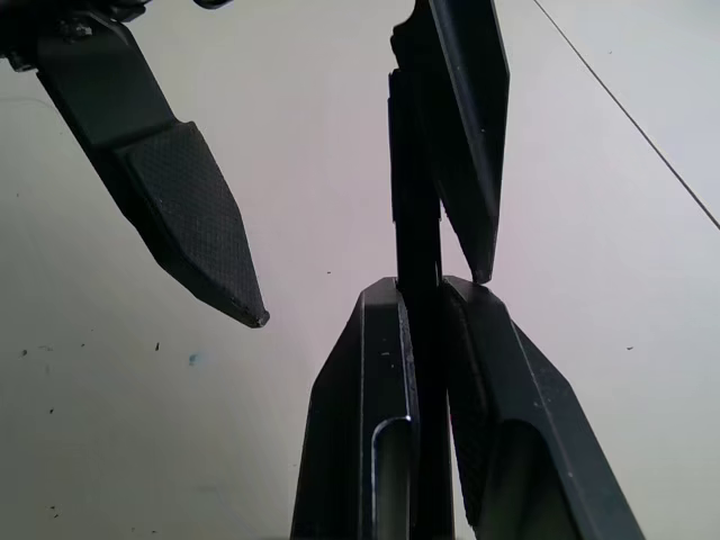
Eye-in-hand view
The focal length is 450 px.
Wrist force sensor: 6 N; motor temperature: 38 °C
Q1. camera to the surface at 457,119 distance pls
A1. 3.1 in.

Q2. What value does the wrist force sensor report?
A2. The wrist force sensor reports 6 N.

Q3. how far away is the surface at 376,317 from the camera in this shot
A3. 3.1 in.

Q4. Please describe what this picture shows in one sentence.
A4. Two black robotic grippers meet around a long, thin black object above a pale surface marked with small dark specks.

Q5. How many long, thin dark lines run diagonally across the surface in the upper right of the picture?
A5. One line.

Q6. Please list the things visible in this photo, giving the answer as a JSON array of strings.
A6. ["black gripper fingers", "long thin black object", "pale surface with small specks", "thin dark line on the surface"]

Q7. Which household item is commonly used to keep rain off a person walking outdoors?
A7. An umbrella.

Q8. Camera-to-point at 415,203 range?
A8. 3.4 in.

